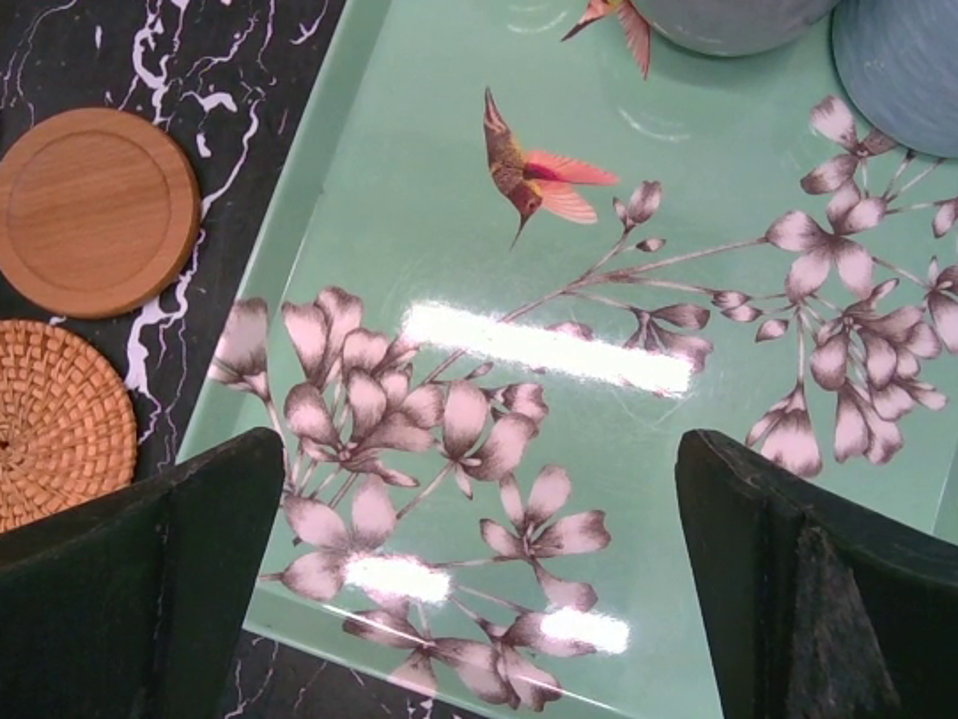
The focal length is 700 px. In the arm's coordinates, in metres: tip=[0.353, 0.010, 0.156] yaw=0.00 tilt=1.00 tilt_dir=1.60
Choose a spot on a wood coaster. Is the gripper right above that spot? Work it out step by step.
Wood coaster: at (92, 195)
Where the gripper would land: (500, 442)
Gap right in the image ≈ -0.172 m
Gap up in the image ≈ 0.103 m
Image right, in the arm's axes = (cos(yaw), sin(yaw)) = (cos(0.00), sin(0.00)) = (1.000, 0.000)
Image up, in the arm's axes = (-sin(yaw), cos(yaw)) = (0.000, 1.000)
Move = gap right * image right + gap up * image up = -0.172 * (1.000, 0.000) + 0.103 * (0.000, 1.000) = (-0.172, 0.103) m
Goal = tip + move = (0.353, 0.010) + (-0.172, 0.103) = (0.181, 0.113) m
Length of the move = sqrt((-0.172)^2 + 0.103^2) = 0.200 m
Lined up (within 0.02 m)? 0.200 >= 0.02, so no
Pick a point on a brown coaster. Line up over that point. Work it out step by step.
Brown coaster: at (41, 413)
Where the gripper would land: (500, 442)
Gap right in the image ≈ -0.189 m
Gap up in the image ≈ 0.011 m
Image right, in the arm's axes = (cos(yaw), sin(yaw)) = (cos(0.00), sin(0.00)) = (1.000, 0.000)
Image up, in the arm's axes = (-sin(yaw), cos(yaw)) = (0.000, 1.000)
Move = gap right * image right + gap up * image up = -0.189 * (1.000, 0.000) + 0.011 * (0.000, 1.000) = (-0.189, 0.011) m
Goal = tip + move = (0.353, 0.010) + (-0.189, 0.011) = (0.164, 0.021) m
Length of the move = sqrt((-0.189)^2 + 0.011^2) = 0.189 m
Lined up before the move (within 0.02 m)? 0.189 >= 0.02, so no
